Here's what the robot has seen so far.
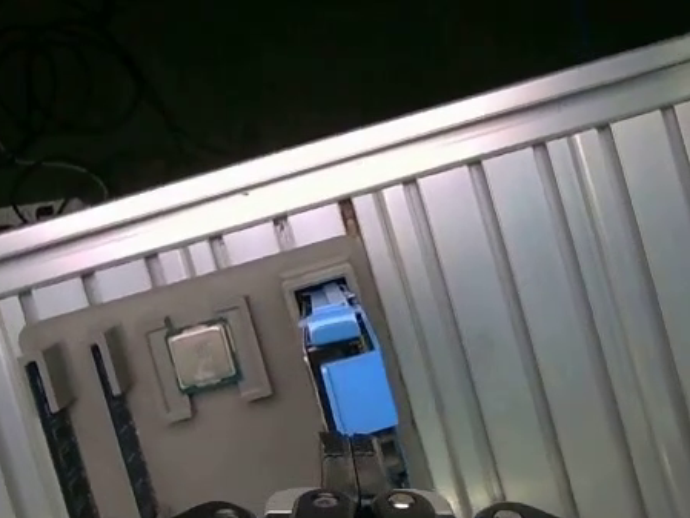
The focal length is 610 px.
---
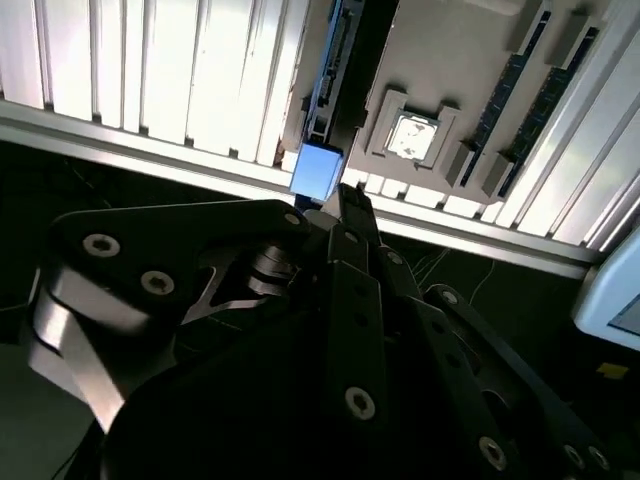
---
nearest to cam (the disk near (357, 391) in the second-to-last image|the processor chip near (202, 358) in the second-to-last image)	disk
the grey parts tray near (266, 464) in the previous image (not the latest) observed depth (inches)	14.2
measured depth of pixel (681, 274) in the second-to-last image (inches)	14.7
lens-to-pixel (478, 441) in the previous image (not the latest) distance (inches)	14.7
